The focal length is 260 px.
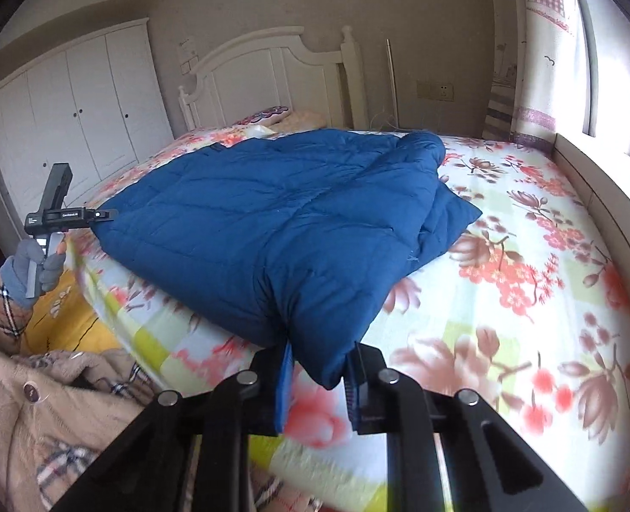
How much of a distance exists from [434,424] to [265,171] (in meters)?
0.282

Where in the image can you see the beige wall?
(425, 34)

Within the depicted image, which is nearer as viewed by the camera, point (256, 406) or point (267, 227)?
point (256, 406)

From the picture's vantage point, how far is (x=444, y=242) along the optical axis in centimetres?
20.7

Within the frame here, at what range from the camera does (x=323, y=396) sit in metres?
0.140

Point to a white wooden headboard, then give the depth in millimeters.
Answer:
(272, 81), 1283 millimeters

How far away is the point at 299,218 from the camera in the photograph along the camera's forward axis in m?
0.174

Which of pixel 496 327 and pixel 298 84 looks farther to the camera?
pixel 298 84

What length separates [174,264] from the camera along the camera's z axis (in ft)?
0.636

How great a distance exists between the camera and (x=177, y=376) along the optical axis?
0.168 meters

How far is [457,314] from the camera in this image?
0.546ft

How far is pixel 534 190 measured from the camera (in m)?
0.286

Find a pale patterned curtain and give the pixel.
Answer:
(539,68)

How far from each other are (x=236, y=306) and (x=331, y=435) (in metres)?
0.094

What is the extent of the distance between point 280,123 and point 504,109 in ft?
3.288

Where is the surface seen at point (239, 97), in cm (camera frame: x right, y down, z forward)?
(-49.9, -104.8, 145.9)

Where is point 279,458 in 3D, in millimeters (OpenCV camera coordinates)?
(-21, 112, 114)

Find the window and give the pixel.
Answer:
[608, 68]

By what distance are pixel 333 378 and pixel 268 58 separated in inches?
64.39

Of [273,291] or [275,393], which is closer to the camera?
[275,393]

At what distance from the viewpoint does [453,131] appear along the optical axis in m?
1.032
